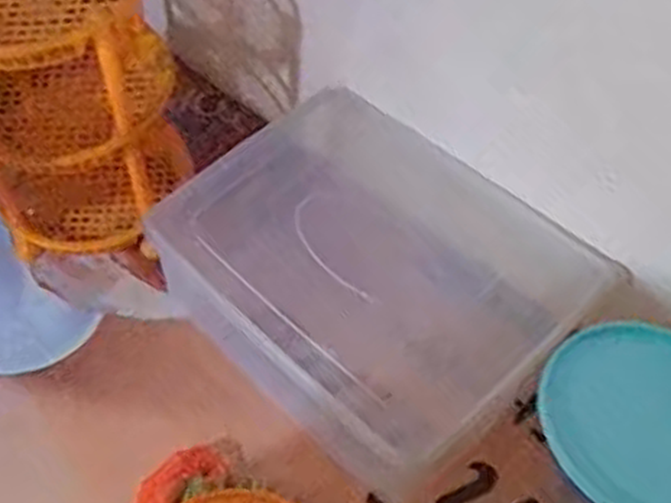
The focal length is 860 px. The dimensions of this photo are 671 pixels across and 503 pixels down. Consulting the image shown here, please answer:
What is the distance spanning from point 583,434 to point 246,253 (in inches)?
14.63

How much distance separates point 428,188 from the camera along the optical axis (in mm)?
901

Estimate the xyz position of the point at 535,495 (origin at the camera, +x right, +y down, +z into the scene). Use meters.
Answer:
(0.177, 0.219, 0.812)

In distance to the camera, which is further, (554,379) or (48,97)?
(48,97)

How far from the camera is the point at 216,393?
2.909ft

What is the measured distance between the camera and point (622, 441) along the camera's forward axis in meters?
0.731

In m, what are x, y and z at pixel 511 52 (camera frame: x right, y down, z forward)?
(0.161, -0.186, 0.817)

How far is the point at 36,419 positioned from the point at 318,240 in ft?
1.137

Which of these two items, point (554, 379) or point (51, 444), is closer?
point (554, 379)

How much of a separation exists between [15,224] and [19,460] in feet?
0.881

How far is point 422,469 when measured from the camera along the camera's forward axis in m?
0.818

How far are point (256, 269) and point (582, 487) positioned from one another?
0.377 metres

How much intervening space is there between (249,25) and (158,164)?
0.693 ft

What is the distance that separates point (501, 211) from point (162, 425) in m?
0.407

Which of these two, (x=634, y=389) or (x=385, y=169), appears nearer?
(x=634, y=389)

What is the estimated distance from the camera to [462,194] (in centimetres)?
89.7

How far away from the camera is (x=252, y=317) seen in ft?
2.978

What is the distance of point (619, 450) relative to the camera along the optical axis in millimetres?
730

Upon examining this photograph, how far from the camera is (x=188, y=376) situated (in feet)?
2.925

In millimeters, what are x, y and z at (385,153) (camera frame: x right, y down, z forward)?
(50, -102, 898)

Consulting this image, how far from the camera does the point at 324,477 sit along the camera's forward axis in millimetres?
798
